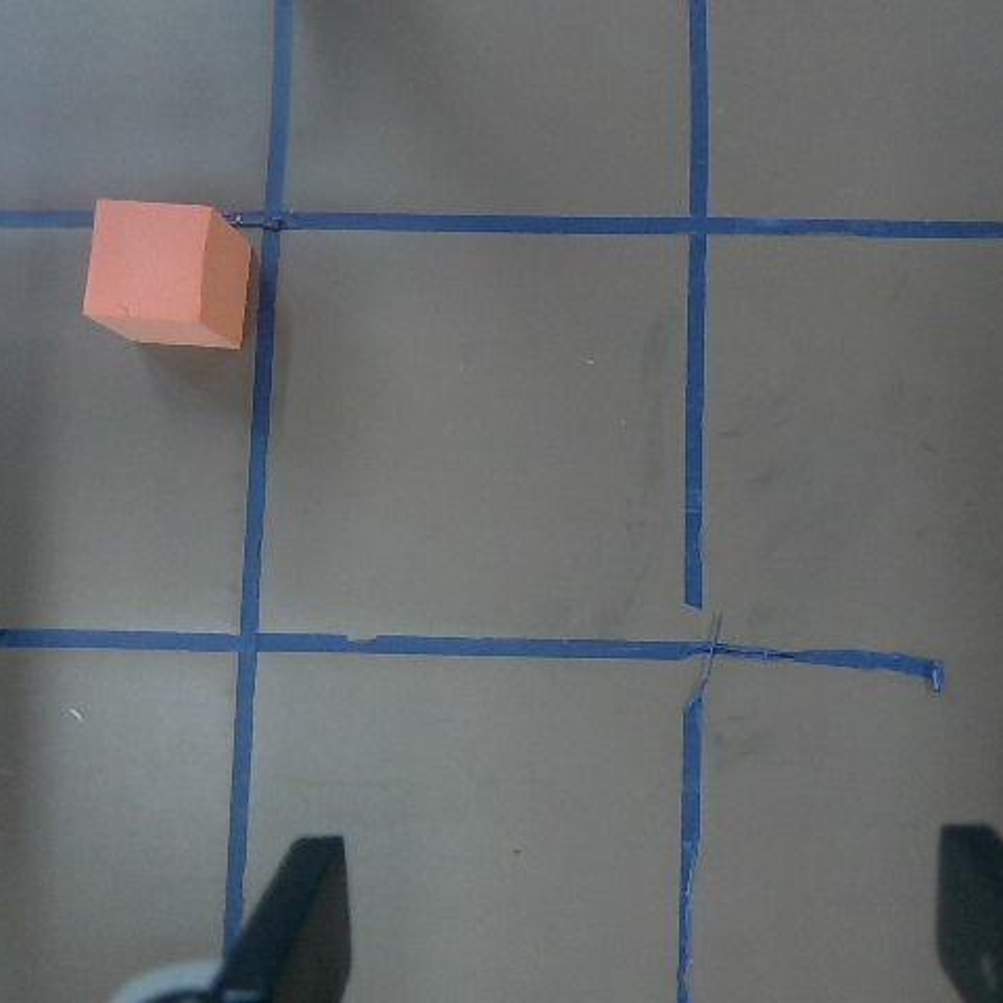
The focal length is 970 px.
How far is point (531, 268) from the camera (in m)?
0.550
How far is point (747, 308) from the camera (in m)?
0.546
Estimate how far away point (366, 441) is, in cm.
54.3
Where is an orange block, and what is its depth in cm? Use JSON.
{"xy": [168, 276], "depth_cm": 49.0}
